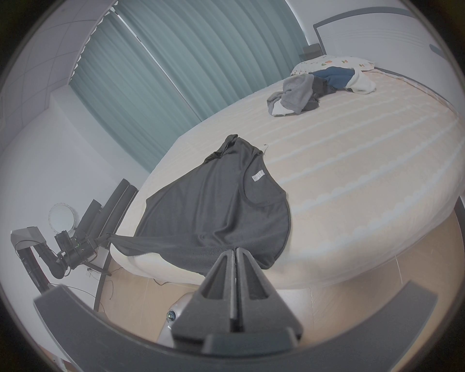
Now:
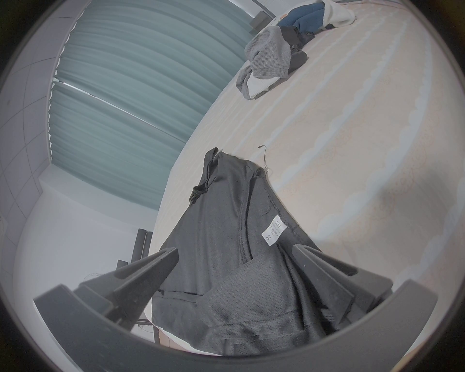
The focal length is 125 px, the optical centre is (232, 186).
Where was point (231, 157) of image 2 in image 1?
[246, 142]
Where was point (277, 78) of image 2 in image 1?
[292, 111]
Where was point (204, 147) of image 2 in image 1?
[225, 131]
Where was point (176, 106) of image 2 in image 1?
[208, 86]
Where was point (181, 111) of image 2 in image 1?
[210, 92]
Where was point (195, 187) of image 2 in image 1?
[214, 152]
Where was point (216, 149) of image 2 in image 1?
[236, 135]
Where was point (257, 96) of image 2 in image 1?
[276, 115]
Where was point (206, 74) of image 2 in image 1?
[246, 73]
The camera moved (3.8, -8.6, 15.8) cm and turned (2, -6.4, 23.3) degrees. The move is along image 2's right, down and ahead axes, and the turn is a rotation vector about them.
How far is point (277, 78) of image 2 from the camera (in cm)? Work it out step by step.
In image 1: (292, 111)
Lens distortion: too large to triangulate
Depth ~ 22.1 cm
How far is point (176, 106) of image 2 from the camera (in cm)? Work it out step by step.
In image 1: (208, 86)
Lens distortion: too large to triangulate
Depth ~ 121.3 cm
